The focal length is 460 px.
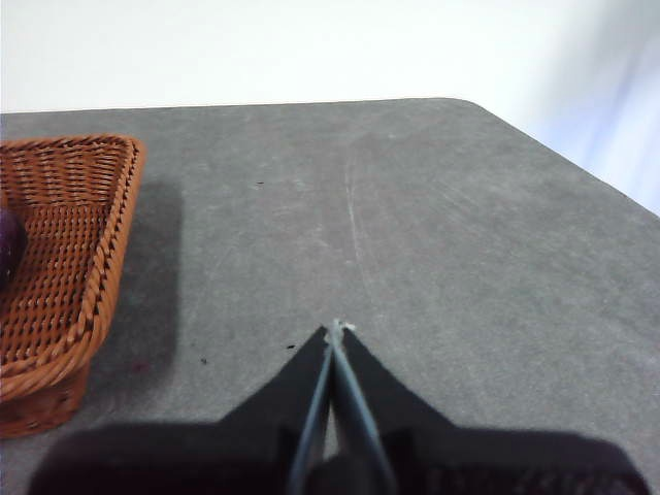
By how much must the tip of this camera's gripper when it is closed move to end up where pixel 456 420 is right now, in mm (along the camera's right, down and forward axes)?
(65, 67, 136)

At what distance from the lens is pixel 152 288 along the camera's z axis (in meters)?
0.344

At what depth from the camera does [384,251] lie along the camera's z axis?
39.9 centimetres

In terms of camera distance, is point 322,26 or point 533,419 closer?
point 533,419

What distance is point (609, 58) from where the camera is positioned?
794 mm

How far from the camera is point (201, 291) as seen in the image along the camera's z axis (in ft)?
1.126

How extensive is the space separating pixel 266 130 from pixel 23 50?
1.095 ft

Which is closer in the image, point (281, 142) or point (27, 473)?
point (27, 473)

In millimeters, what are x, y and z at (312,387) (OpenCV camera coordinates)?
(-5, 28, 91)

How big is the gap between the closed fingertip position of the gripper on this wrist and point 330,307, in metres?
0.212

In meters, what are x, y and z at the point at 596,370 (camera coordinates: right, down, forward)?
(0.163, 0.079, 0.295)

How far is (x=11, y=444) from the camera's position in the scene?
0.234 meters

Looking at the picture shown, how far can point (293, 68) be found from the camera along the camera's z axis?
0.701m

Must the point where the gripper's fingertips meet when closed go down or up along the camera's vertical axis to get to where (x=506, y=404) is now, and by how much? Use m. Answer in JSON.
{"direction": "down", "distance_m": 0.062}

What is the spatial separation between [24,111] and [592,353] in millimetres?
750

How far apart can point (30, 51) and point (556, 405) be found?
2.382ft

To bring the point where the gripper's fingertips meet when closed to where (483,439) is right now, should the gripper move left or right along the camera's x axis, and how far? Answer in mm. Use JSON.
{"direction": "right", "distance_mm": 17}

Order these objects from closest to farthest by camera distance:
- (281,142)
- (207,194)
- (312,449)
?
1. (312,449)
2. (207,194)
3. (281,142)

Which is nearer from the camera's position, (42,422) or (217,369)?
(42,422)

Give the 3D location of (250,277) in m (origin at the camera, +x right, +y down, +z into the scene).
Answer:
(-0.068, 0.025, 0.359)

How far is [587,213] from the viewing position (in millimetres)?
470

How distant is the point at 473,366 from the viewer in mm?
293

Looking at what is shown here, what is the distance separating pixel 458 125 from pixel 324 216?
0.355m

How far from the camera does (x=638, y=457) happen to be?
0.802ft

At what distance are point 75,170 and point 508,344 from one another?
14.81 inches

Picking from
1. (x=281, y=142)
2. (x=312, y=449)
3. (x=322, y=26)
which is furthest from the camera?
(x=322, y=26)

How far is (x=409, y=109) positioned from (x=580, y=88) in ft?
1.026
